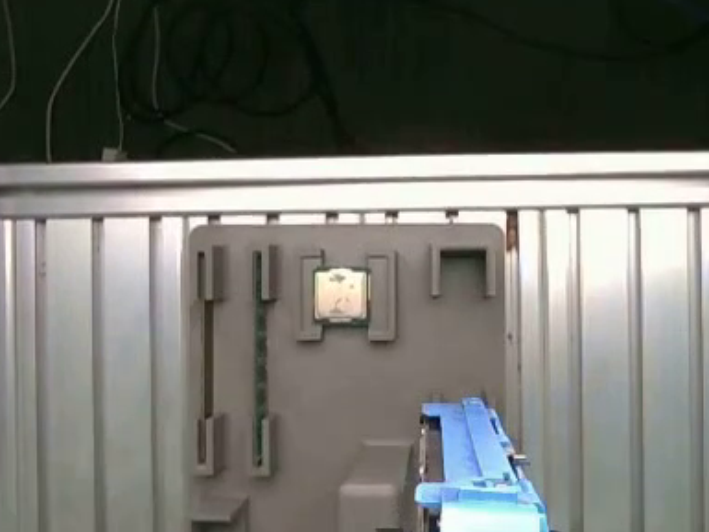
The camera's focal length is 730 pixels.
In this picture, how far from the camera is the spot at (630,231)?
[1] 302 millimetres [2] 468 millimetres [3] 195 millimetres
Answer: [2]
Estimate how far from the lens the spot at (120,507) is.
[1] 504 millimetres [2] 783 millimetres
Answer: [1]
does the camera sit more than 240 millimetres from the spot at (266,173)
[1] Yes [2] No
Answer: [1]
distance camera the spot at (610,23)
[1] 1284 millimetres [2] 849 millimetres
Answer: [1]
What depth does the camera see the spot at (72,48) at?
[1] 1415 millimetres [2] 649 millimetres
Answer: [1]
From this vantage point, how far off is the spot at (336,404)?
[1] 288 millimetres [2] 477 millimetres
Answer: [2]
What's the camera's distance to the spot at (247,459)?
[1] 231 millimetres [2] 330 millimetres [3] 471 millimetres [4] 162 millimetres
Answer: [3]
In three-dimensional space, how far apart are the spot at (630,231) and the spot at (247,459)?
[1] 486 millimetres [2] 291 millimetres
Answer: [2]
